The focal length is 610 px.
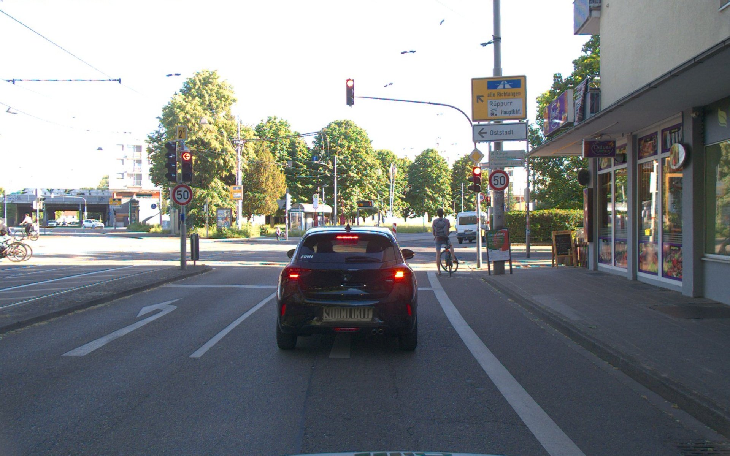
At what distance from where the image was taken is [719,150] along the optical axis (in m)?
10.7

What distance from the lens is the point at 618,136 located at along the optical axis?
14.5m

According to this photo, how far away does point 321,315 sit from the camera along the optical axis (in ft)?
21.5

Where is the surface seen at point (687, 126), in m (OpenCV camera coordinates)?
(5.65, -1.66, 10.94)

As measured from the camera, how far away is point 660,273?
41.0 feet

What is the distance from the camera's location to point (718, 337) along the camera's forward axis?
7205 millimetres

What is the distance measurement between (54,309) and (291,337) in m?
4.67

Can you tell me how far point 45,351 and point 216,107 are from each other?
53852 mm

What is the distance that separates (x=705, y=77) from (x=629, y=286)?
5.16m

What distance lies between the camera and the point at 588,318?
896 centimetres

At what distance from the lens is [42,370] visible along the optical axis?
621cm

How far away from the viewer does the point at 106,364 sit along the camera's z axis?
6.53 metres

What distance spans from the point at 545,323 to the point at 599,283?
433cm

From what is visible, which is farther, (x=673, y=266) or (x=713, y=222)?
(x=673, y=266)

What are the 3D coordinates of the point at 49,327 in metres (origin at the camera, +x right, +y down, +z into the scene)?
(-4.48, 1.38, 8.57)

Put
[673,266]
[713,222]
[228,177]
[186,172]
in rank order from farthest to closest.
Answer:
1. [228,177]
2. [186,172]
3. [673,266]
4. [713,222]

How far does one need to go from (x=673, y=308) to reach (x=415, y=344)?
4.73 metres

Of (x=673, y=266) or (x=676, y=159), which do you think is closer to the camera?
(x=676, y=159)

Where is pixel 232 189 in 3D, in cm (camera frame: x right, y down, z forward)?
(-1263, -303, 5583)

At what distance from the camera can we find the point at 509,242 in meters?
37.1

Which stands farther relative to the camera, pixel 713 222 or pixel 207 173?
pixel 207 173

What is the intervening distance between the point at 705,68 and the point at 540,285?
6398 mm

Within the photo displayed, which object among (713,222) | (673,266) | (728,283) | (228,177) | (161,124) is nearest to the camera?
(728,283)
